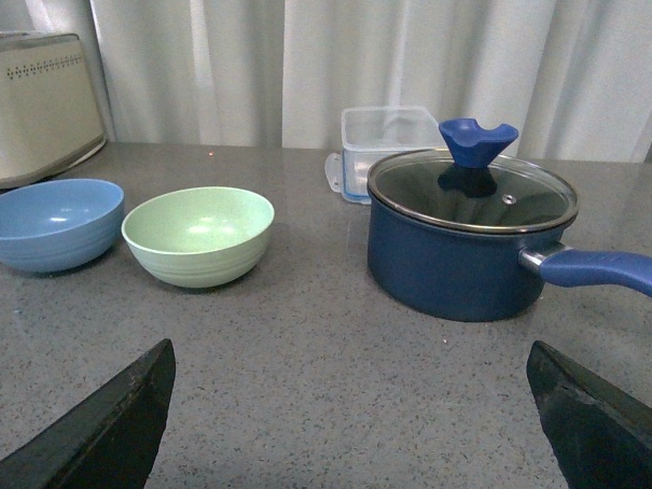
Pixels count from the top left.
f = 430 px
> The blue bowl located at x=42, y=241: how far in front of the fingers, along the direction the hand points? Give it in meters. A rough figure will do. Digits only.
0.24
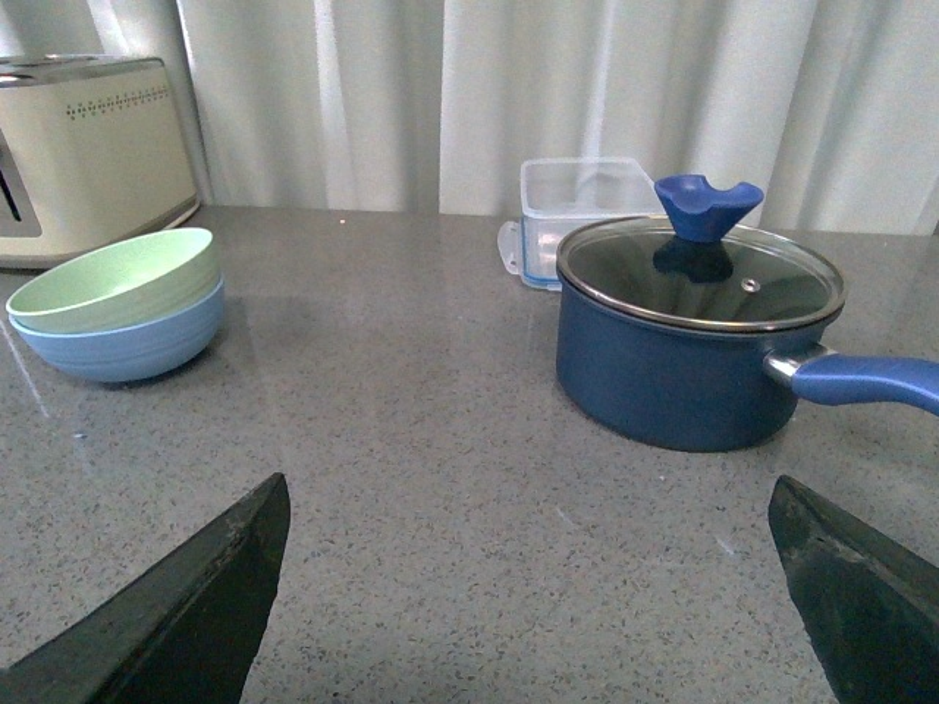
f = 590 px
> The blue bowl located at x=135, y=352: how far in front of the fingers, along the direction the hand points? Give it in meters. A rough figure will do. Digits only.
0.25
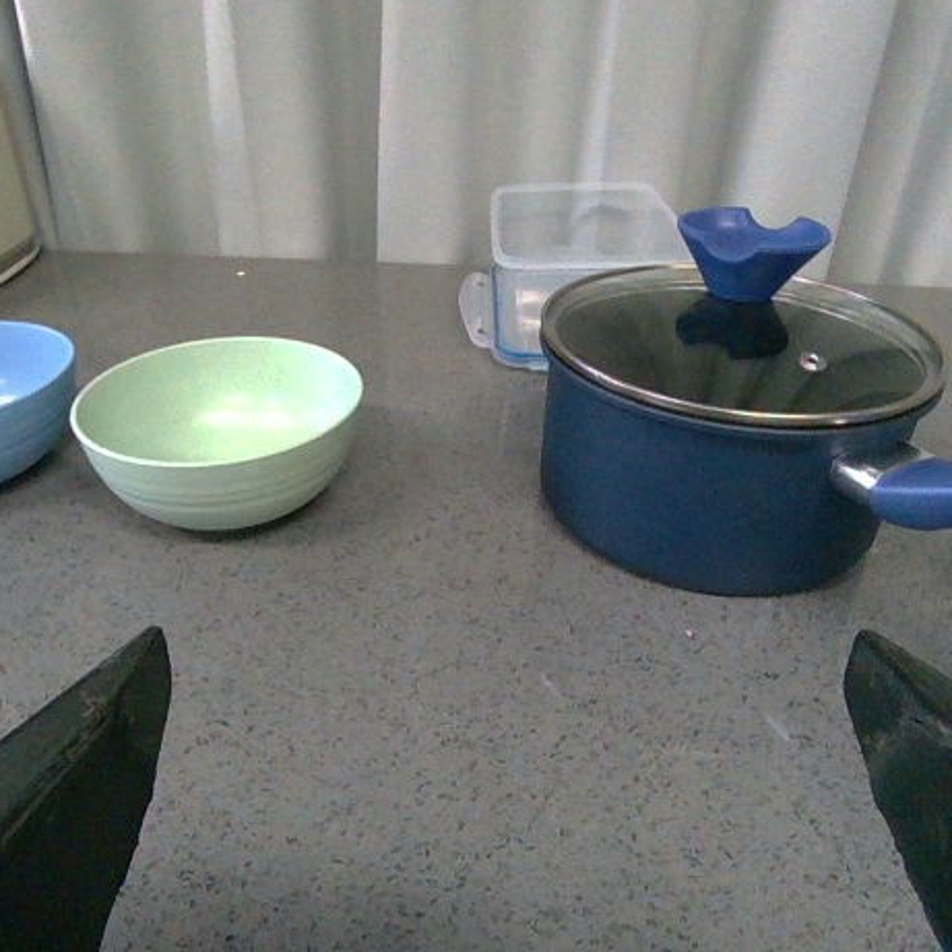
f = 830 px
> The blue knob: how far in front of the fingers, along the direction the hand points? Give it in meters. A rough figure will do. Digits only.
0.25
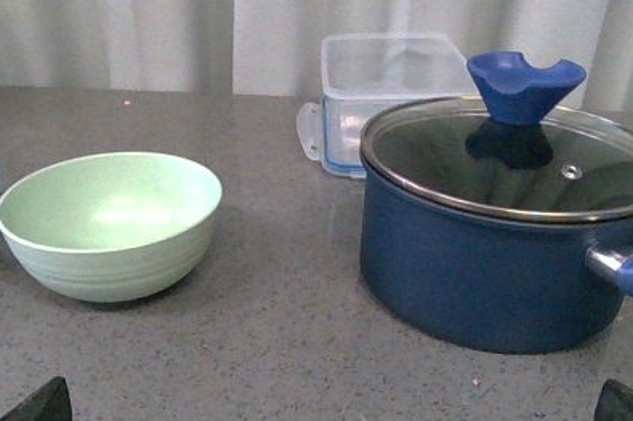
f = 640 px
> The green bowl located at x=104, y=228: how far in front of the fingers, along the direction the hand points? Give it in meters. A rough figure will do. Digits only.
0.31
